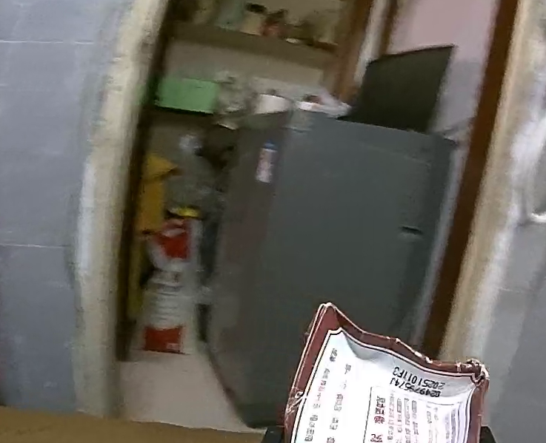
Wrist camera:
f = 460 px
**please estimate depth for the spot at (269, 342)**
115.5cm.

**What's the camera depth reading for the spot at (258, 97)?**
186.1cm.

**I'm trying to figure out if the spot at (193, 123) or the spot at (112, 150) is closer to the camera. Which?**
The spot at (112, 150).

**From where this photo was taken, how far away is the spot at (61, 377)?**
64.9cm.

